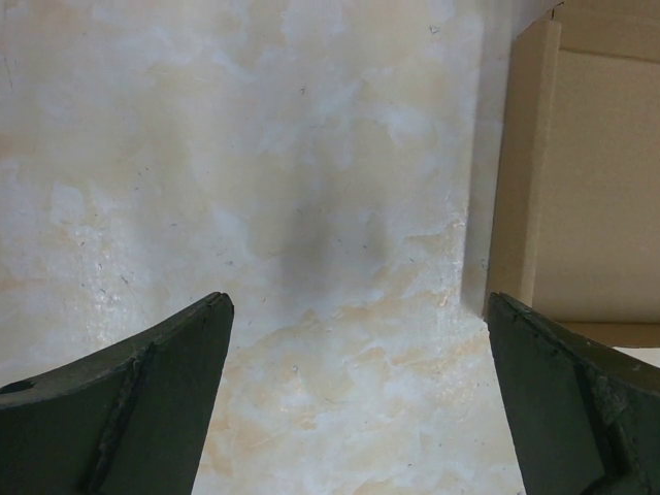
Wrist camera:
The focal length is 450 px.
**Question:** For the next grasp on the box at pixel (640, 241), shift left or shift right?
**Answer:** Right.

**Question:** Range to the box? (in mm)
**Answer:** 222 mm.

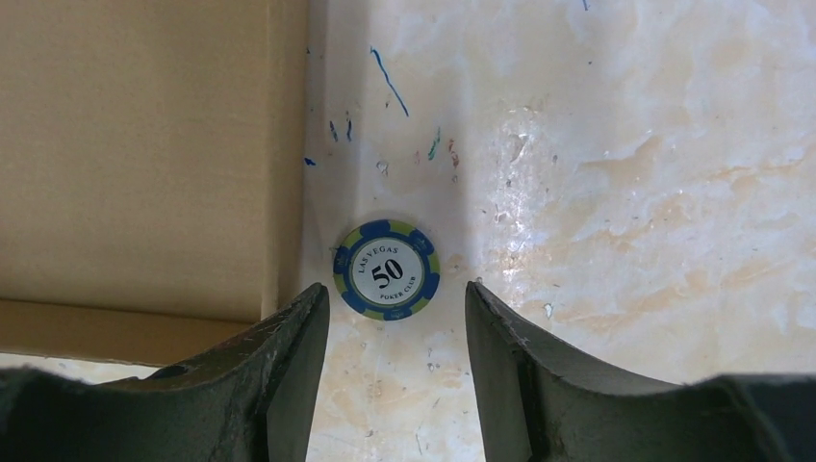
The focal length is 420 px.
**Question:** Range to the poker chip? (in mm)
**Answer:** 156 mm.

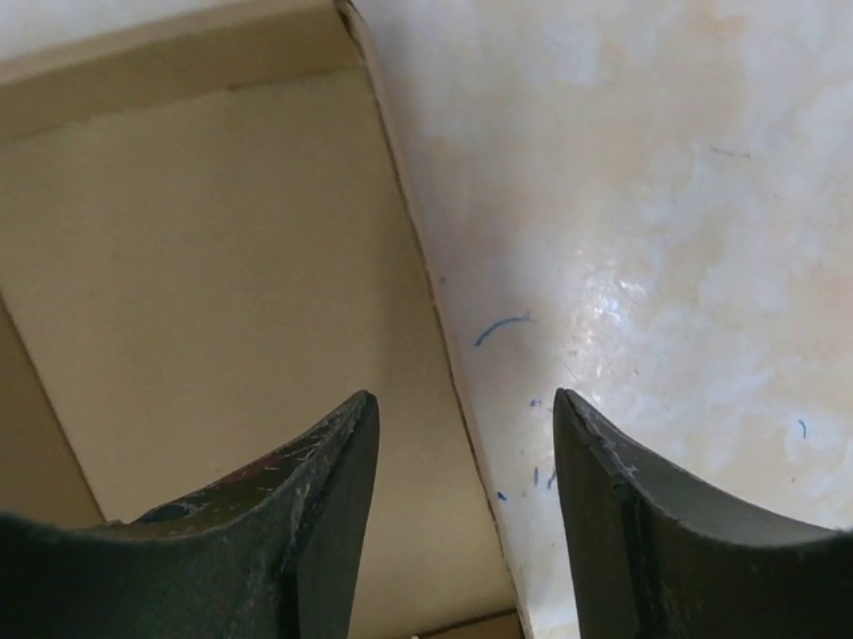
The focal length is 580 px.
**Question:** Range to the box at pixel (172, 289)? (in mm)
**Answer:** 174 mm.

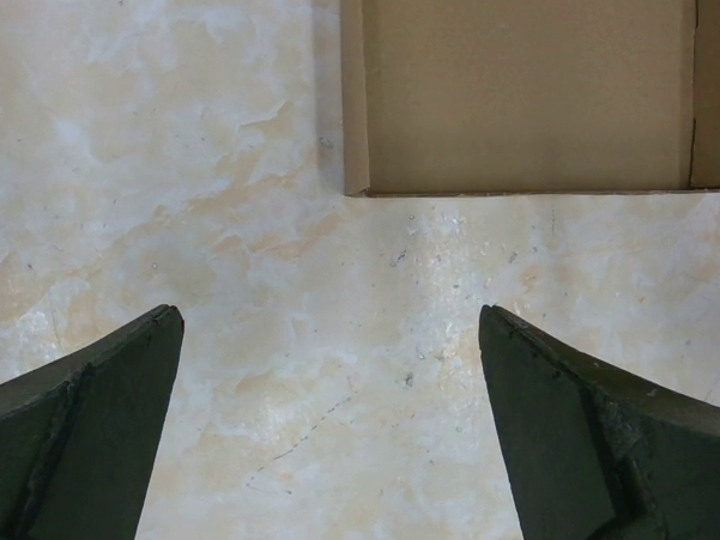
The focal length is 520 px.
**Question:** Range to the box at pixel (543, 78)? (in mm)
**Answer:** 270 mm.

